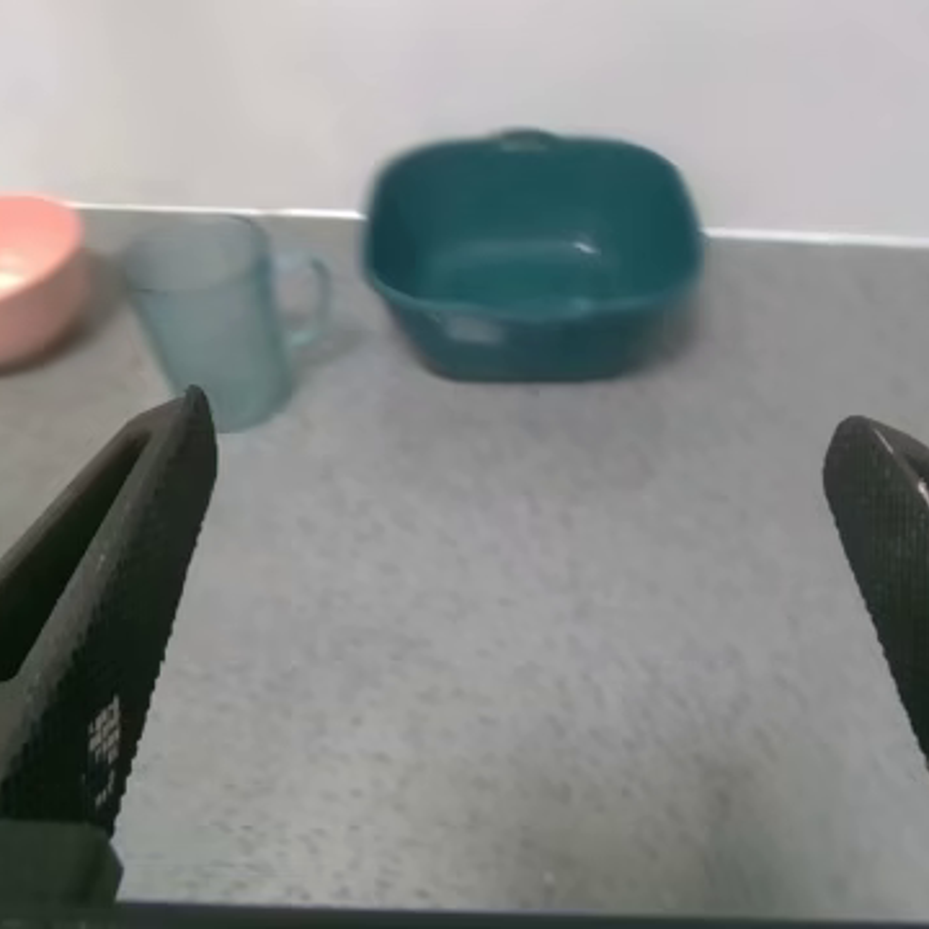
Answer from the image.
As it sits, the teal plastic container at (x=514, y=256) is 0.079 m tall.
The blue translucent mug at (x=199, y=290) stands 0.107 m high.
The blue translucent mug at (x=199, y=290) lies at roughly 0.443 m from the camera.
